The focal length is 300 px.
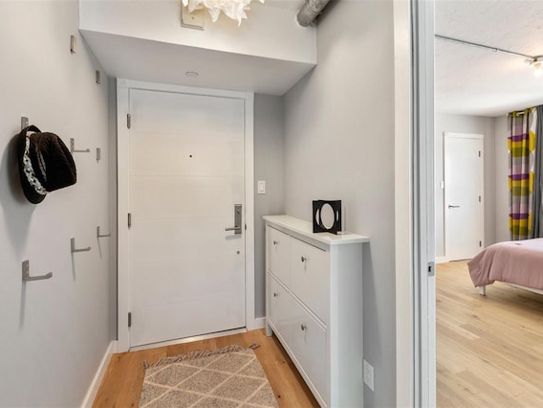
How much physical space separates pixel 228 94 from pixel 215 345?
2178 millimetres

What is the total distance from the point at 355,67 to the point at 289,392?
2012mm

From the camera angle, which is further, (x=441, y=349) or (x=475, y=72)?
(x=475, y=72)

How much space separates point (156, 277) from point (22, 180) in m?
1.64

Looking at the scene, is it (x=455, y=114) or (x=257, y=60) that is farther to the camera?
(x=455, y=114)

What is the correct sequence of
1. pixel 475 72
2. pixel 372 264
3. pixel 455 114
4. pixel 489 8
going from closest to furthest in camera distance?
1. pixel 372 264
2. pixel 489 8
3. pixel 475 72
4. pixel 455 114

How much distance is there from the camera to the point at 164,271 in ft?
8.38

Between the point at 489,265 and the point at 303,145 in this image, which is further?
the point at 489,265

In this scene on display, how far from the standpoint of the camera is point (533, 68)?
300cm

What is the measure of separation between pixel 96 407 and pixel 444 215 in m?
5.04

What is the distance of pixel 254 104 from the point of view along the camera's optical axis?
2764 millimetres

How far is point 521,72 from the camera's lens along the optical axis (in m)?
3.13

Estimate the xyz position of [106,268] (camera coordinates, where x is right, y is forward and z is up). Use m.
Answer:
(-1.27, 2.33, -0.50)

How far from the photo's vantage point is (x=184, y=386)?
197 cm

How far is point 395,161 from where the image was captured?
4.39 feet

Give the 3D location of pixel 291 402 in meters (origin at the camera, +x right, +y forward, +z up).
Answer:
(0.12, 1.79, -1.20)

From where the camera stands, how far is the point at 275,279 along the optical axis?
7.83 ft

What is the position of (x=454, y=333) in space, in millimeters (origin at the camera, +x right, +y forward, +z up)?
(1607, 2549, -1136)

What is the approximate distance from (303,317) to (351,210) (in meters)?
0.73

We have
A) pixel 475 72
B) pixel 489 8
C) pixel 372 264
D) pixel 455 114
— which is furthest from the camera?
pixel 455 114

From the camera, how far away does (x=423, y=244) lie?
1.28 meters

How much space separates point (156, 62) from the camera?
212 centimetres

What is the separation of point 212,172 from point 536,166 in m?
4.70
